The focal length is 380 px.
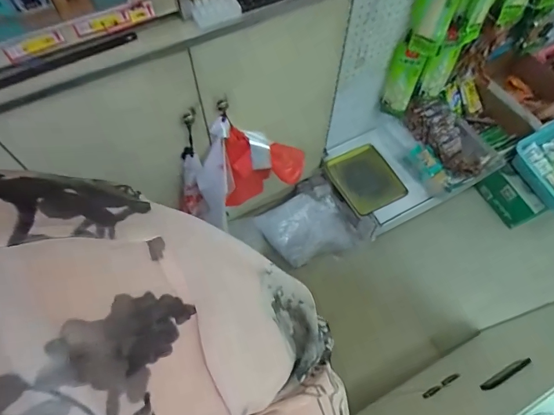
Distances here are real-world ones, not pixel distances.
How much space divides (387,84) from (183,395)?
3.921 feet

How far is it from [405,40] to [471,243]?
82.0 centimetres

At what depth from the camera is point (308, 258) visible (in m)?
1.42

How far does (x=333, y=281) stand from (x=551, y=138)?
3.143 feet

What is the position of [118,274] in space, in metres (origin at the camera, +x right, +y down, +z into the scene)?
(-0.061, 0.026, 0.147)

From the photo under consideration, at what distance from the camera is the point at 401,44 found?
1.07 meters

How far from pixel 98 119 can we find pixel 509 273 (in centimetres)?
145.3

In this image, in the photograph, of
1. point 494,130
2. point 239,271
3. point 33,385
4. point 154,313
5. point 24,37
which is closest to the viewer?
point 33,385

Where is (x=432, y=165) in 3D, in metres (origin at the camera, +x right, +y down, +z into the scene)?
(0.548, -0.148, 1.346)

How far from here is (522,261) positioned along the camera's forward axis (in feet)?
4.69

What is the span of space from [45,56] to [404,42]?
87.7 centimetres

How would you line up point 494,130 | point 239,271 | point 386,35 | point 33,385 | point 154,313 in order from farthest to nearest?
point 494,130 → point 386,35 → point 239,271 → point 154,313 → point 33,385

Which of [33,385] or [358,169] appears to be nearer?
[33,385]

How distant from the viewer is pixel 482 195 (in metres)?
1.48

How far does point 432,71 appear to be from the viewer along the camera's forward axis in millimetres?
1198

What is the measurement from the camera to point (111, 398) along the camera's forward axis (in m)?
0.14

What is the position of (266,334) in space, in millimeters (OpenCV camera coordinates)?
(-7, 83, 251)

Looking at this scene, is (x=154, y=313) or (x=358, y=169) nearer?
(x=154, y=313)

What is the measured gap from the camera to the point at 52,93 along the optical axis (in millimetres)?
730

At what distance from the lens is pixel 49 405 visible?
134 millimetres

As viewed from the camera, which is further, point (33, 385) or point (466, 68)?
point (466, 68)

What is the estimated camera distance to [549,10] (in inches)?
46.99

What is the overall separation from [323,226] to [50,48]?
990 millimetres
